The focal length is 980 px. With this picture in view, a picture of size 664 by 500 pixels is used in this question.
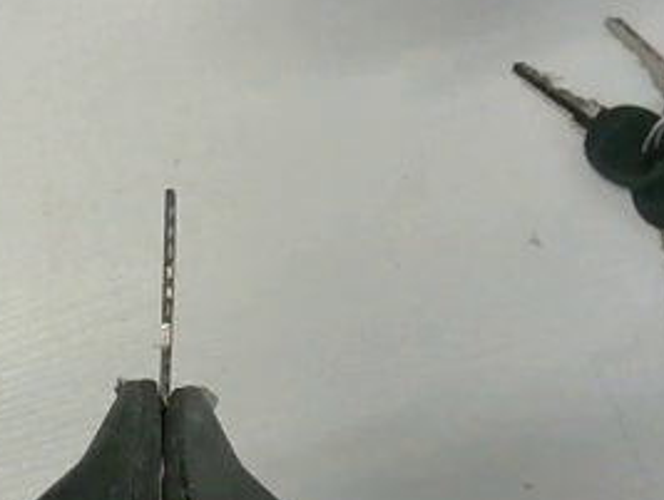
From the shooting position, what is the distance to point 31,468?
30.6 centimetres

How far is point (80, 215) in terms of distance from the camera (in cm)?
33.6

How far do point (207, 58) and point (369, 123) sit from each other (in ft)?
0.210

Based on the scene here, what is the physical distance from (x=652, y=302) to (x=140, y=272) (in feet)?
0.550

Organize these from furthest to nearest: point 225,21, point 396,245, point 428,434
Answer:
point 225,21 → point 396,245 → point 428,434

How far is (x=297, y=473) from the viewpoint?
310mm

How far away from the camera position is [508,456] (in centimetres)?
31.4

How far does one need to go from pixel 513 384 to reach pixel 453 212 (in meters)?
0.061

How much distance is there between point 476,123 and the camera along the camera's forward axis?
35.2 centimetres

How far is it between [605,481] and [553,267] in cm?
7.0

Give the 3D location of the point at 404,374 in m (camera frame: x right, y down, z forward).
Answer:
(0.022, 0.040, 0.322)

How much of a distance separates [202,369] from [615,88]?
0.567 feet

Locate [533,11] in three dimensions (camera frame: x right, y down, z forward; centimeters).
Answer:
(7.0, -8.5, 36.8)

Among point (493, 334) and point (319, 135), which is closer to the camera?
point (493, 334)

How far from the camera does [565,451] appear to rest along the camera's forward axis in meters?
0.316

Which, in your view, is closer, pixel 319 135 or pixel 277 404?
pixel 277 404

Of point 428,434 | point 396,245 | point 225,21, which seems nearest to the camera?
point 428,434

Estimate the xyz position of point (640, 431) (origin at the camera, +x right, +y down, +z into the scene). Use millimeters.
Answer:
(94, 57, 319)

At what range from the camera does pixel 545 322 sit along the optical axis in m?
0.329

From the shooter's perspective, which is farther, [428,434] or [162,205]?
[162,205]

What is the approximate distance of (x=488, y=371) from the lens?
0.323 m

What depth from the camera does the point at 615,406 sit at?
12.64 inches

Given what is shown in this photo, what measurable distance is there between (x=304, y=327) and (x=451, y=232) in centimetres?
5.9
